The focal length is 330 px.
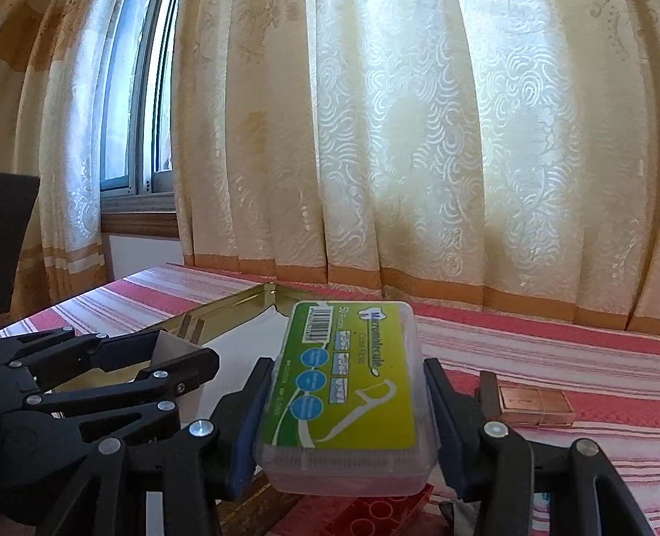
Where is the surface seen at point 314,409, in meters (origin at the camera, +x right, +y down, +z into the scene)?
(-0.005, 0.041, 0.088)

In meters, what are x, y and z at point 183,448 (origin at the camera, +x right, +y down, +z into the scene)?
(-0.037, 0.044, 0.066)

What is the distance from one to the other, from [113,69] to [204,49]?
3.643 feet

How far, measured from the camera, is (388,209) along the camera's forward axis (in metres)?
0.489

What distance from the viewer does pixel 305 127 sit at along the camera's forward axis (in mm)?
463

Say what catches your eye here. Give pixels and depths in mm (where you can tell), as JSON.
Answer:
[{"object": "red toy brick", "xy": [377, 521], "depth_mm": 130}, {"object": "green label", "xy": [348, 388], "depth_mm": 95}, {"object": "red striped tablecloth", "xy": [607, 446]}]

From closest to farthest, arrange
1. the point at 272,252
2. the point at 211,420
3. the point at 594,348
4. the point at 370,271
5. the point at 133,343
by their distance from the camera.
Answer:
1. the point at 211,420
2. the point at 133,343
3. the point at 594,348
4. the point at 370,271
5. the point at 272,252

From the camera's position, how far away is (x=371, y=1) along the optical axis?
0.397m

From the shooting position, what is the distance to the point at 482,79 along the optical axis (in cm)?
36.5

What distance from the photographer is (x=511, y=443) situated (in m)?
0.063

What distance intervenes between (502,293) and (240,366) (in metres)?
0.371

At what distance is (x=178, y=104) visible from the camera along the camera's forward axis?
54.6 cm

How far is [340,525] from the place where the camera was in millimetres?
128

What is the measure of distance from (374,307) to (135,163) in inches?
38.12

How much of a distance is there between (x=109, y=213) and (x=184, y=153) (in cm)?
45.6

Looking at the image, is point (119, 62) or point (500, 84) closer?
point (500, 84)

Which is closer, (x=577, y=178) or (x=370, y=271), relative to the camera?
(x=577, y=178)

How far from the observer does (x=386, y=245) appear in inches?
19.63
